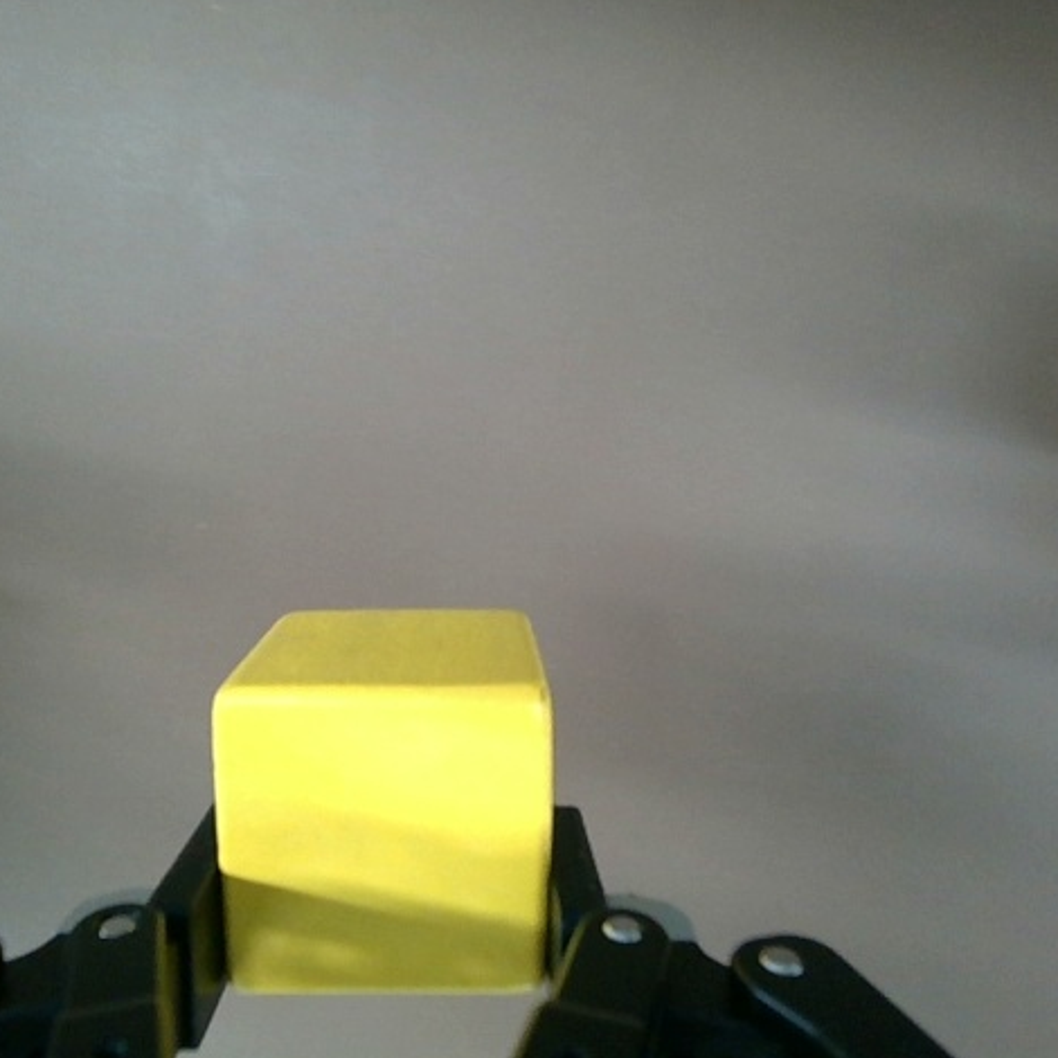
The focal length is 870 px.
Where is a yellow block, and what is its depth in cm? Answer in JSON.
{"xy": [379, 737], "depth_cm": 13.2}
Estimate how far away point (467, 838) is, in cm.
13.3
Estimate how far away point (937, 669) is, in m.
0.440
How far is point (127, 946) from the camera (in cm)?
11.1
